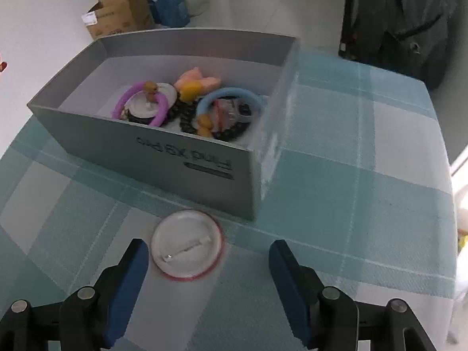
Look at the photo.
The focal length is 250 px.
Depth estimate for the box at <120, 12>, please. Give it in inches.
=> 31.6
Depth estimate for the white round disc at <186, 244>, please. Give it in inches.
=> 5.3
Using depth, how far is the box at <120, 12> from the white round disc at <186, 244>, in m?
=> 1.060
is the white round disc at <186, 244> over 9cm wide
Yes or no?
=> no
